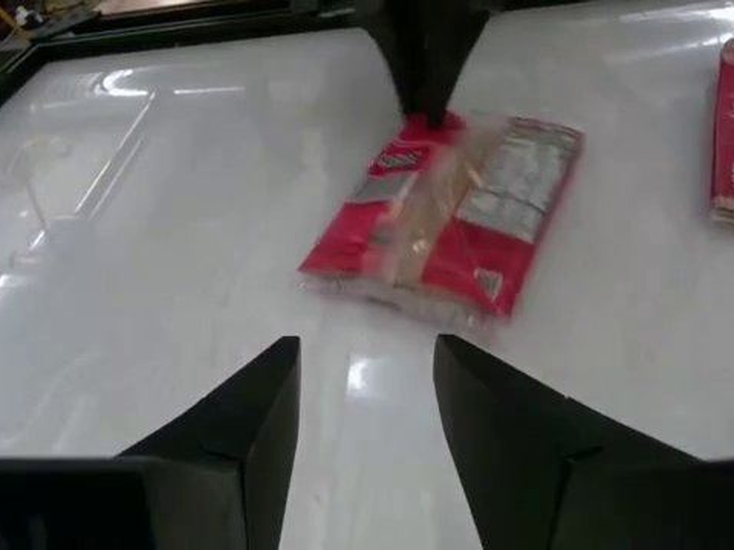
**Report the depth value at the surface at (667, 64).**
354 millimeters

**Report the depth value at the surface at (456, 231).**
254 millimeters

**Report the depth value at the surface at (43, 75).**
477 millimeters

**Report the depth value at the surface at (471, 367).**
89 millimeters

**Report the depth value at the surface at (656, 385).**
198 millimeters

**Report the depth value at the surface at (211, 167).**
332 millimeters

